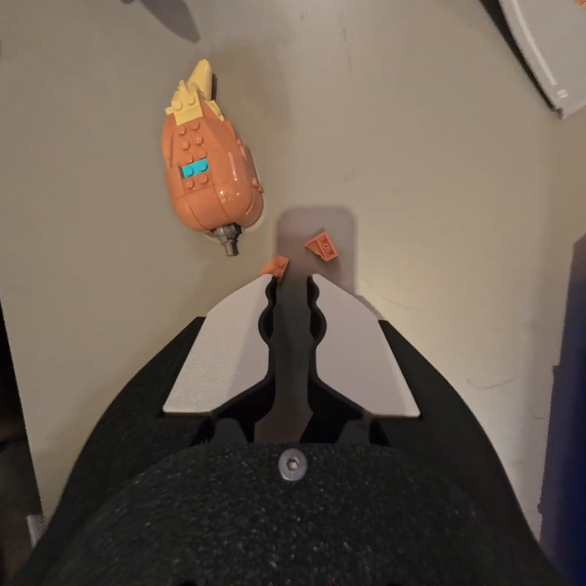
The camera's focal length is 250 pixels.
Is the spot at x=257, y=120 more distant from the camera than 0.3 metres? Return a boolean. False
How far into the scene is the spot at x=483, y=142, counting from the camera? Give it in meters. ~0.132 metres.
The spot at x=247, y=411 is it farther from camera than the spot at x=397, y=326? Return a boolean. False
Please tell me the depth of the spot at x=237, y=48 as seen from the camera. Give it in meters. ~0.153 metres.
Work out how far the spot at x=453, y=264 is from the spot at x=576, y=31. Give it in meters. ~0.122 metres.
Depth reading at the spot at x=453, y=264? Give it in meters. ~0.137 metres.
